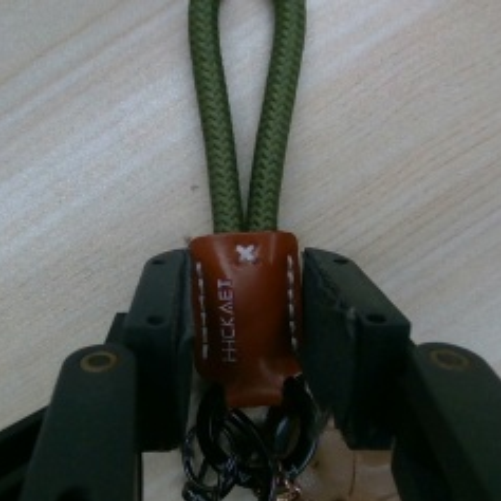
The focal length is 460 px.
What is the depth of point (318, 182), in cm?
11.3
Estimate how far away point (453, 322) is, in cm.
11.6
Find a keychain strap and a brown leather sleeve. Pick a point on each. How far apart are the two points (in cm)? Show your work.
Keychain strap: pixel (273, 132), depth: about 10.4 cm
Brown leather sleeve: pixel (244, 271), depth: about 8.7 cm
Offset across the image: about 3.2 cm
Depth offset = 10.4 - 8.7 = 1.7 cm
Total distance = sqrt(offset across the image^2 + depth offset^2) = sqrt(3.2^2 + 1.7^2) = 3.6 cm
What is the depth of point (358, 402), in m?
0.071
